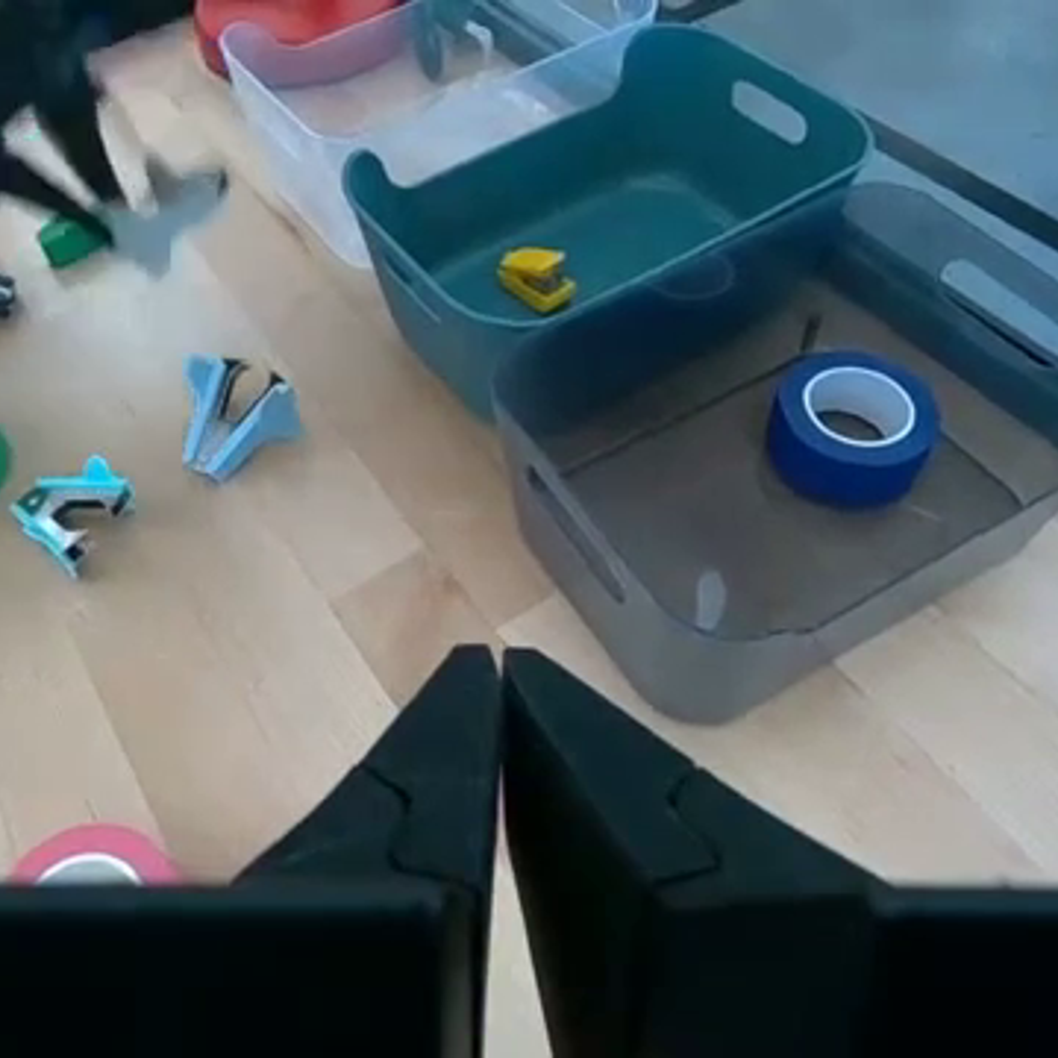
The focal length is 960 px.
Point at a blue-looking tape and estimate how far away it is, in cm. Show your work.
Location: (844, 471)
Endpoints: (778, 394), (922, 466)
Size in pixels = √((922 − 778)² + (466 − 394)²) = 161 px
True size ≈ 6.1 cm
Distance = focal length × true size / size in pixels = 960 × 6.1 / 161 = 36.4 cm
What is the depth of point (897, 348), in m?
0.424
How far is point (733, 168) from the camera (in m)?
0.475
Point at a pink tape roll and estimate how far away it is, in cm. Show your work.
Location: (101, 853)
Endpoints: (27, 855), (163, 855)
Size in pixels = 163 − 27 = 136 px
True size ≈ 4.6 cm
Distance = focal length × true size / size in pixels = 960 × 4.6 / 136 = 32.5 cm
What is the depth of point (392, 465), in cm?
42.1
